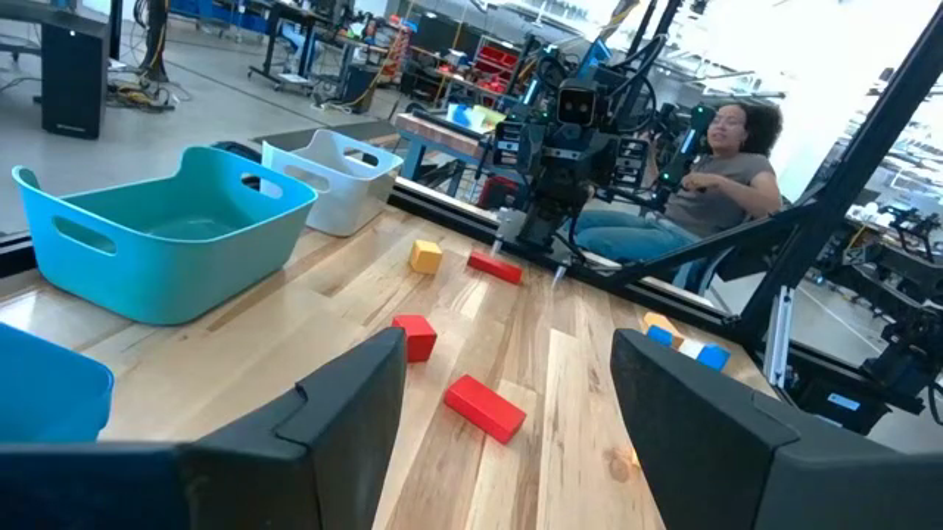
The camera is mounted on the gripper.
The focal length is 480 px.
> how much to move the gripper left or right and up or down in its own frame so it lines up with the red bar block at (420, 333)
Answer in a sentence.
The gripper should go 5.6cm to the left and 13.2cm down.
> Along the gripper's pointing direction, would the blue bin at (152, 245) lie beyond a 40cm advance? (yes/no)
no
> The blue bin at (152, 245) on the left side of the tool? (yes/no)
yes
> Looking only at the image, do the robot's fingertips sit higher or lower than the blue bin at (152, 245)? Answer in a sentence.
In the image, the robot's fingertips appear lower than the blue bin at (152, 245).
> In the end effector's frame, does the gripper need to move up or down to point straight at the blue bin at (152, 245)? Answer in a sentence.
To aim directly at the blue bin at (152, 245), the end effector must shift, in its own frame, down.
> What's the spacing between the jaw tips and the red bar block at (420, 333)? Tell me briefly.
Close to 29.9cm.
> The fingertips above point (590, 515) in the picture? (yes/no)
Yes.
